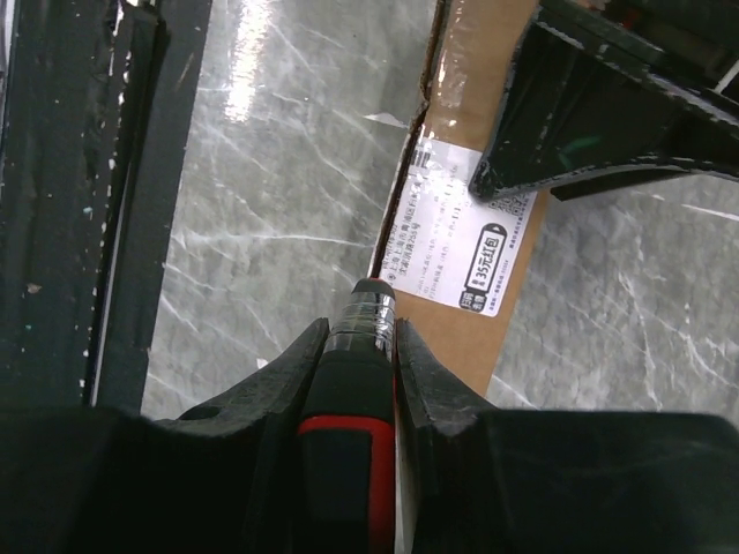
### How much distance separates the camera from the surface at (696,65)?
In camera coordinates, the surface at (696,65) has a depth of 5.9 in.

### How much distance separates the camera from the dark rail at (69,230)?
In camera coordinates, the dark rail at (69,230) has a depth of 10.8 in.

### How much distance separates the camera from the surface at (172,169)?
In camera coordinates, the surface at (172,169) has a depth of 11.0 in.

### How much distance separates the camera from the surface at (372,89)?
In camera coordinates, the surface at (372,89) has a depth of 11.0 in.

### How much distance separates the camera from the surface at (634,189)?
In camera coordinates, the surface at (634,189) has a depth of 12.1 in.

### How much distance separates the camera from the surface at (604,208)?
In camera coordinates, the surface at (604,208) has a depth of 12.1 in.

